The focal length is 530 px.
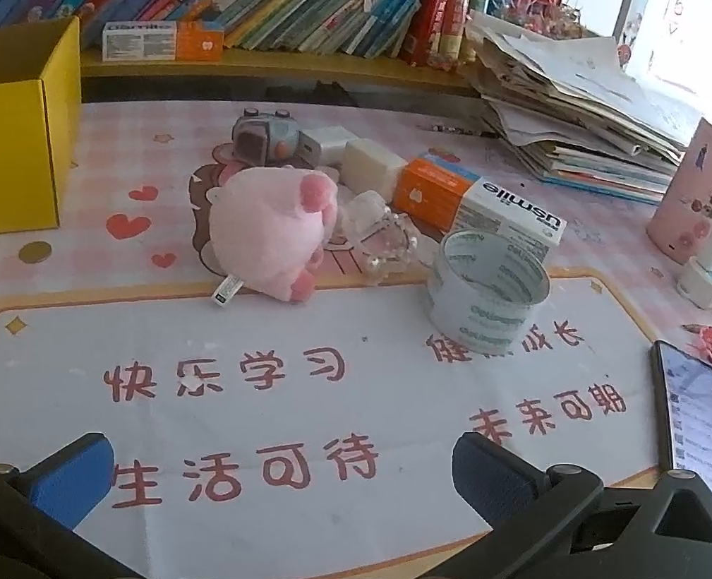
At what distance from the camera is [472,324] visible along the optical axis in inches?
13.15

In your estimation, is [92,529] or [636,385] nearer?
[92,529]

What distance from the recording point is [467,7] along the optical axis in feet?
2.406

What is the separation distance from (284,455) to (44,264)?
0.213m

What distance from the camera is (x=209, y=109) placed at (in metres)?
0.557

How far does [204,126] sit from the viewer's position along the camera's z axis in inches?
20.58

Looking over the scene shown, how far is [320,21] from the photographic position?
644mm

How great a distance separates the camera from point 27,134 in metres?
0.292

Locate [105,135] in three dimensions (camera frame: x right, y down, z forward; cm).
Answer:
(-24.7, -15.8, 47.1)

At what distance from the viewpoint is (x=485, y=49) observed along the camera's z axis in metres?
0.634

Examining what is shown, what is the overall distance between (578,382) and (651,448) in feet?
0.241

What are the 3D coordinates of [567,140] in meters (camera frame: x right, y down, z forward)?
(0.250, -0.172, 0.562)

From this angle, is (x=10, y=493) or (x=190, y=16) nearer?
(x=10, y=493)

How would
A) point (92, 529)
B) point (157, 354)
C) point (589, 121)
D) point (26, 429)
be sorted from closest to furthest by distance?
point (92, 529) → point (26, 429) → point (157, 354) → point (589, 121)

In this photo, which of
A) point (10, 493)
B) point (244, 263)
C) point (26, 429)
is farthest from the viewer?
point (244, 263)

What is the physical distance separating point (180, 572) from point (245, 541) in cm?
3.3

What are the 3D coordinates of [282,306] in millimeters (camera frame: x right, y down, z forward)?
(-47, 11, 337)

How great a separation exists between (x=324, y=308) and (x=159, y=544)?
0.185 m

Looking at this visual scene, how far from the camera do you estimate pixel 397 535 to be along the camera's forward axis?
234mm

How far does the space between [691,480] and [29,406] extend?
0.924 ft

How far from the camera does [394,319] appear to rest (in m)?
0.351

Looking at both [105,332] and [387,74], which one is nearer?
[105,332]

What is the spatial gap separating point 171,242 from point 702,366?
449 mm
